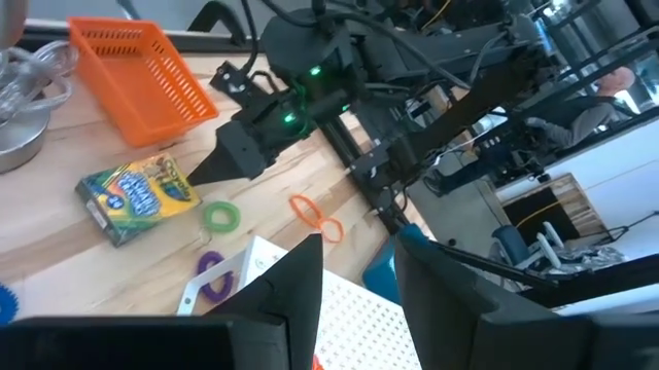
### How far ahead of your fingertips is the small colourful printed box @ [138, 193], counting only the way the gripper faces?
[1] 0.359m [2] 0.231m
2

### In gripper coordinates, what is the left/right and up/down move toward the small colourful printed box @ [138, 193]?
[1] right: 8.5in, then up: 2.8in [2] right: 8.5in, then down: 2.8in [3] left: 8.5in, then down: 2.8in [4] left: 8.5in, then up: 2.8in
3

